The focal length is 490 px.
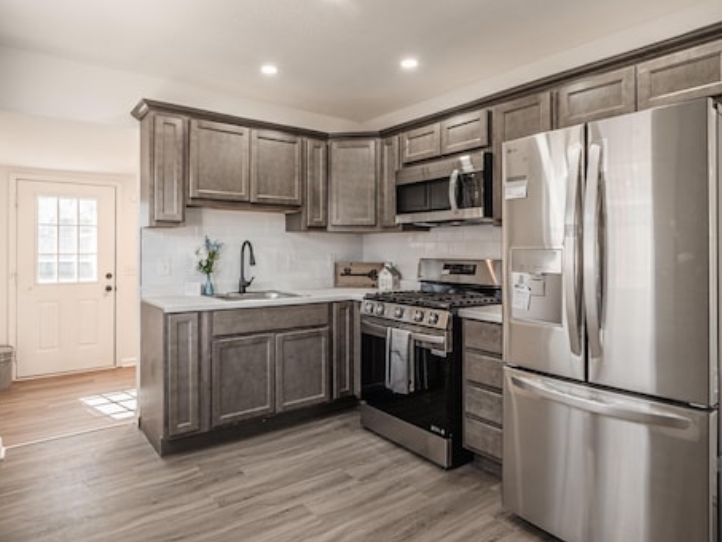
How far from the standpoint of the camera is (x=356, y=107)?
169 inches

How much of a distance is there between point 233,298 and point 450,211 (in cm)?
167

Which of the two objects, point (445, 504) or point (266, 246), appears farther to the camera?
point (266, 246)

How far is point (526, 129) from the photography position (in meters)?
3.00

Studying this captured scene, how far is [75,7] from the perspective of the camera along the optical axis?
237 cm

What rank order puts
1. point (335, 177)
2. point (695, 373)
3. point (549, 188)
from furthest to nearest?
point (335, 177) > point (549, 188) > point (695, 373)

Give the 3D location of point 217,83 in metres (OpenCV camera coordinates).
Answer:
(-1.10, -1.44, 3.60)

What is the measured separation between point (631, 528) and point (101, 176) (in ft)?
17.4

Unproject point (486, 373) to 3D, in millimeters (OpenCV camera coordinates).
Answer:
(696, 564, 2892)

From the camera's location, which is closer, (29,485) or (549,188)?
(549,188)

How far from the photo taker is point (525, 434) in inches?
95.5

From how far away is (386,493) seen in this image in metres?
2.77

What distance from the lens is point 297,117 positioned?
4.32 metres

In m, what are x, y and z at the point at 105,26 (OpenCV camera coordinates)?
(-1.45, -1.39, 2.60)

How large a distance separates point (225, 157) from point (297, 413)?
1.96 metres

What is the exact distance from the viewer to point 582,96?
2699 millimetres

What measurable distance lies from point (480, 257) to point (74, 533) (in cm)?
292

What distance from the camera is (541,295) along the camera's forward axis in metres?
2.29

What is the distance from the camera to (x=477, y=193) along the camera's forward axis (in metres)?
3.30

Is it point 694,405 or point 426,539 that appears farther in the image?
point 426,539

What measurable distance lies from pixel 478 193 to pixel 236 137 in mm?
1800

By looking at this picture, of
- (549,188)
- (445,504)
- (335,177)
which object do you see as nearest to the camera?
(549,188)

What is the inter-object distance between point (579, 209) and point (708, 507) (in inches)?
45.1
